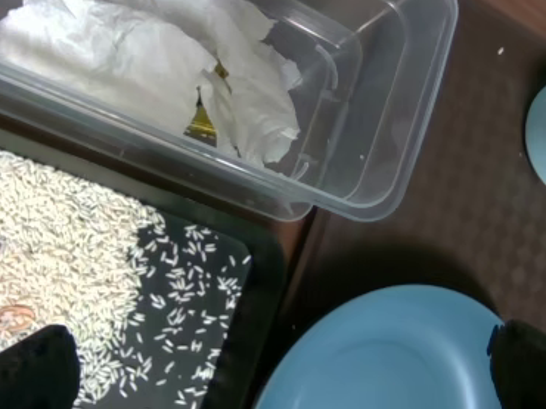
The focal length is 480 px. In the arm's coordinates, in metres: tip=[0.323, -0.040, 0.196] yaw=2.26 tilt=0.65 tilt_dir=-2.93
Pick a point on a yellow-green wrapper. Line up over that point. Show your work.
Yellow-green wrapper: at (199, 120)
Where the gripper would land: (166, 270)
Offset right in the picture ≈ 0.009 m
Offset up in the picture ≈ 0.080 m
Picture right, in the arm's axes = (cos(yaw), sin(yaw)) = (cos(2.26), sin(2.26)) = (-0.636, 0.772)
Picture up, in the arm's axes = (-sin(yaw), cos(yaw)) = (-0.772, -0.636)
Move = offset right × picture right + offset up × picture up = 0.009 × (-0.636, 0.772) + 0.080 × (-0.772, -0.636) = (-0.067, -0.044) m
New position = tip + move = (0.323, -0.040) + (-0.067, -0.044) = (0.256, -0.084) m
Distance to move = √((-0.067)² + (-0.044)²) = 0.080 m
Lined up to begin with (within 0.02 m)? 0.080 ≥ 0.02, so no
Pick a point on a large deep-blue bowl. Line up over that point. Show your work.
Large deep-blue bowl: at (397, 371)
Where the gripper would land: (166, 270)
Offset right in the picture ≈ 0.152 m
Offset up in the picture ≈ -0.068 m
Picture right, in the arm's axes = (cos(yaw), sin(yaw)) = (cos(2.26), sin(2.26)) = (-0.636, 0.772)
Picture up, in the arm's axes = (-sin(yaw), cos(yaw)) = (-0.772, -0.636)
Move = offset right × picture right + offset up × picture up = 0.152 × (-0.636, 0.772) + (-0.068) × (-0.772, -0.636) = (-0.044, 0.161) m
New position = tip + move = (0.323, -0.040) + (-0.044, 0.161) = (0.279, 0.121) m
Distance to move = √((-0.044)² + 0.161²) = 0.167 m
Lined up to begin with (within 0.02 m)? 0.167 ≥ 0.02, so no
